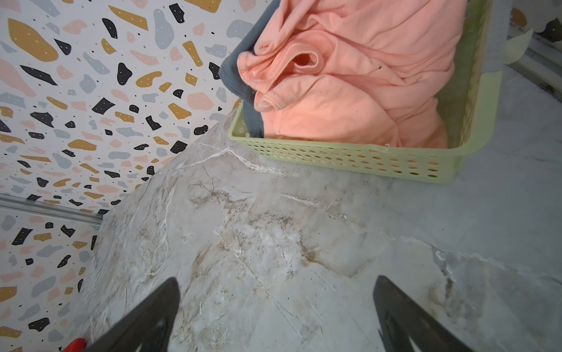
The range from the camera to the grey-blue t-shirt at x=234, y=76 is 229 millimetres.
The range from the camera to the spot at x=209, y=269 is 343 millimetres.
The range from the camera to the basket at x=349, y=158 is 219 millimetres.
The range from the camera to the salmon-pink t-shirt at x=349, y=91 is 197 millimetres.
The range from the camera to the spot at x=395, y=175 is 215 millimetres.
